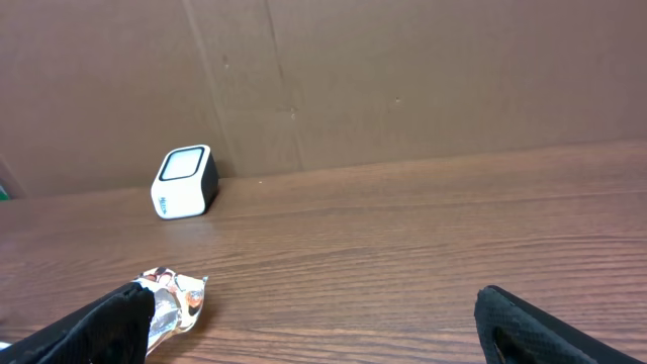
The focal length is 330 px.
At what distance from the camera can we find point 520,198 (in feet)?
1.430

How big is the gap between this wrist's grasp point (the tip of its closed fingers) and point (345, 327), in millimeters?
233

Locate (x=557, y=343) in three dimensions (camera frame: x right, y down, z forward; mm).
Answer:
(47, 32, 64)

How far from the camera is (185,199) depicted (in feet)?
1.792

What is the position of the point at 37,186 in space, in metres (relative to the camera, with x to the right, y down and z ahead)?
(-0.718, 0.015, 0.825)

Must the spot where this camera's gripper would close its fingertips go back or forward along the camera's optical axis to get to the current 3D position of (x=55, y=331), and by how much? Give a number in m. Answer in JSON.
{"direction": "back", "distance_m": 0.030}

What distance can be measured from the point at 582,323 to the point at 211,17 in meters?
0.632

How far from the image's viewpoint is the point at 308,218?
0.487m

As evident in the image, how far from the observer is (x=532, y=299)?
29.3 centimetres

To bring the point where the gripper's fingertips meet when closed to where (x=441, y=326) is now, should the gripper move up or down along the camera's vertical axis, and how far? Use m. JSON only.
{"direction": "down", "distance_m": 0.093}

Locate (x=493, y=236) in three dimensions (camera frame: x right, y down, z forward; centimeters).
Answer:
(20.1, 6.4, 37.9)

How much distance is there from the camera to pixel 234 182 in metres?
0.664

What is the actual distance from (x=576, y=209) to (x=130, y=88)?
763mm

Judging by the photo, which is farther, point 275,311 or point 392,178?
point 392,178

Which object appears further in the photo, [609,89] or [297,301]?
[609,89]

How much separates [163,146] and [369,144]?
434 millimetres

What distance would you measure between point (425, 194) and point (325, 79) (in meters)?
0.259

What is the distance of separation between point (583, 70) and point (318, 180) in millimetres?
450

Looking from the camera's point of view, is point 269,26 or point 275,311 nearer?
point 275,311

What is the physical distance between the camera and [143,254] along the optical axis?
18.87 inches

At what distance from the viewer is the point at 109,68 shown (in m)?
0.635

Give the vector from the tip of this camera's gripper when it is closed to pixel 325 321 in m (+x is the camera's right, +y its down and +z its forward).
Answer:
(0.004, 0.100, 0.220)

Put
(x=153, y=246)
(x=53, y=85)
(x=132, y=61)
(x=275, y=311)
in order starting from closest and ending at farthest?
(x=275, y=311)
(x=153, y=246)
(x=132, y=61)
(x=53, y=85)

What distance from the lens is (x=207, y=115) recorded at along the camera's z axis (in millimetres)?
643

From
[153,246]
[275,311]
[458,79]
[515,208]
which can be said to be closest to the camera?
[275,311]

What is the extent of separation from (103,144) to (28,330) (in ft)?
1.485

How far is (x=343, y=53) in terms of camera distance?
545 mm
